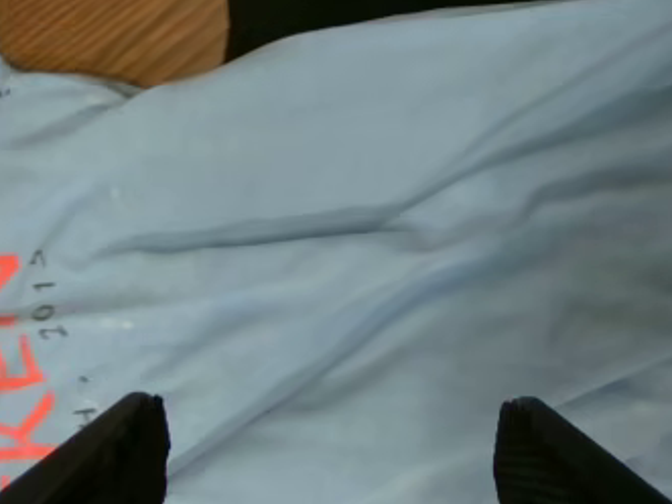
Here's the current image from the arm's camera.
The lateral move that lines the hand up with the soft whitish sheen is 9.9 centimetres to the right.
To be level with the soft whitish sheen, the gripper must still advance 18.8 centimetres.
